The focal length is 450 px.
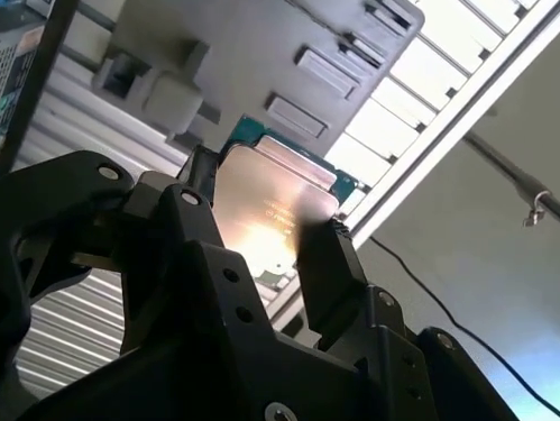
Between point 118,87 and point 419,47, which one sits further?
point 419,47

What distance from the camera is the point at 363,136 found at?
434 millimetres

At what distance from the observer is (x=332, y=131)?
419mm

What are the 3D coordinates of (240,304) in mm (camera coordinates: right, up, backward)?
(-7, -17, -79)

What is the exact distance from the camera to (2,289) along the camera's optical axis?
0.062m

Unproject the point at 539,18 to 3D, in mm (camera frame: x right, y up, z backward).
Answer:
(219, 162, -388)

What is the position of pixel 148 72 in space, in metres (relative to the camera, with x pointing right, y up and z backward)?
(-0.112, 0.118, -0.374)

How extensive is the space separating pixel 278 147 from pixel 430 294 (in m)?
1.555

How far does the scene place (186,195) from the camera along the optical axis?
11.0 cm

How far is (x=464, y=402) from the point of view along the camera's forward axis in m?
0.099

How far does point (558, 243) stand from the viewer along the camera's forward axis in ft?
5.194

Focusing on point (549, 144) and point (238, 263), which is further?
point (549, 144)

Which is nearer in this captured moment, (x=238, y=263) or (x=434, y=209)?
(x=238, y=263)

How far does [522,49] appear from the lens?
40.1 cm

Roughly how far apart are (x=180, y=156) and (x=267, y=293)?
19.5cm

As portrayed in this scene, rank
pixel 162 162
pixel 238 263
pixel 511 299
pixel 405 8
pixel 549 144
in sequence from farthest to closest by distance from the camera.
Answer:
pixel 511 299, pixel 549 144, pixel 162 162, pixel 405 8, pixel 238 263

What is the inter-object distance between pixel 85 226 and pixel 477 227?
1.596 m

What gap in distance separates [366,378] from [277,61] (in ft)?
1.113

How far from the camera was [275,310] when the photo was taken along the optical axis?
1.760 ft

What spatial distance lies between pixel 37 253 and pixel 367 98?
1.198 ft

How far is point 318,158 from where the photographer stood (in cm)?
14.2

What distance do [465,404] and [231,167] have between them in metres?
0.088

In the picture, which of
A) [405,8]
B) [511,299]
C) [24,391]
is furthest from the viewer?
[511,299]
